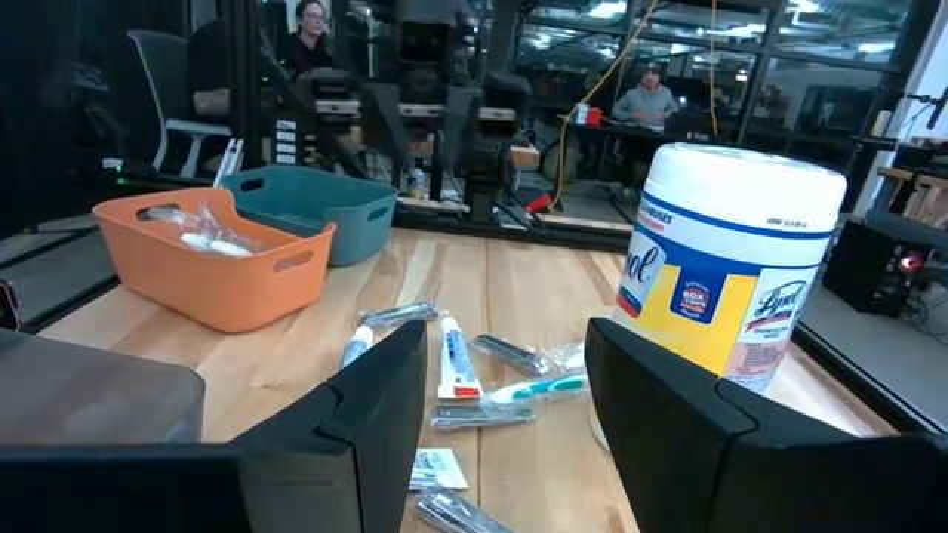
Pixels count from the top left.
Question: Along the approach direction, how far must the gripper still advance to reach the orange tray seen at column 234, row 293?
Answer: 27.1 cm

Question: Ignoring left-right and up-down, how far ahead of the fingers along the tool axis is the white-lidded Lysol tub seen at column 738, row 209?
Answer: 14.4 cm

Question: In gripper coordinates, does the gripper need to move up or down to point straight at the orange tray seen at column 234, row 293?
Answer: down

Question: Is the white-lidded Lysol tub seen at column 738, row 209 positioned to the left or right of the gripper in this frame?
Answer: right

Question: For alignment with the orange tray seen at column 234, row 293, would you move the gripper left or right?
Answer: left

